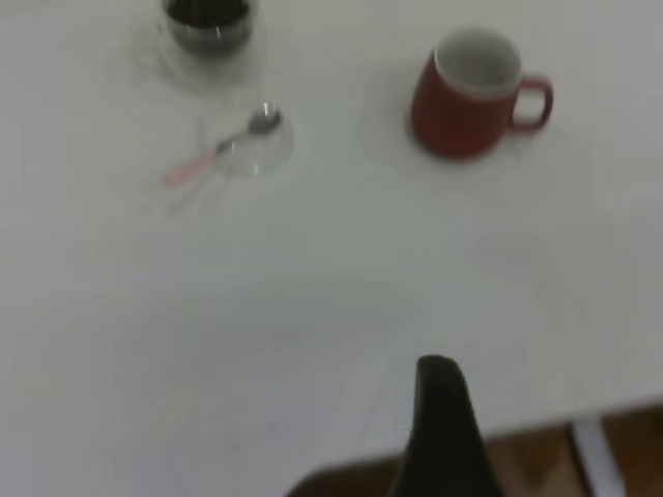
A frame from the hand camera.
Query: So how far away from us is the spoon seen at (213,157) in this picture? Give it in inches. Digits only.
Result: 22.9
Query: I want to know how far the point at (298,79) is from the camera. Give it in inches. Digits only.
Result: 25.1
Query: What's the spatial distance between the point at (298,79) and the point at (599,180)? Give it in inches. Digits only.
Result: 12.2
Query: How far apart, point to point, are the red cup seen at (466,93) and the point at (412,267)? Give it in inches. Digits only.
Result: 6.0
